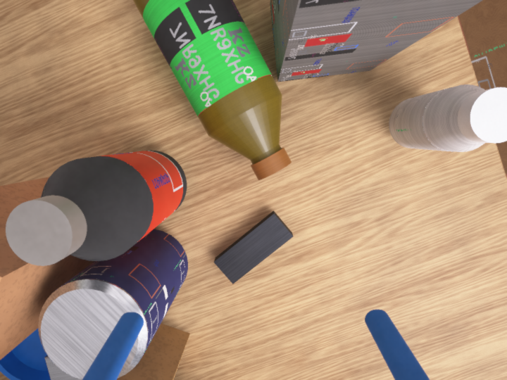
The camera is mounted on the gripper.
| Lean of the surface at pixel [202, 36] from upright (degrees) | 89 |
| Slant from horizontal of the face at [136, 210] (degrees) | 61 |
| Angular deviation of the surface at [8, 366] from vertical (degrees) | 4 |
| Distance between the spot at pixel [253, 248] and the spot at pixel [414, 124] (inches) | 6 |
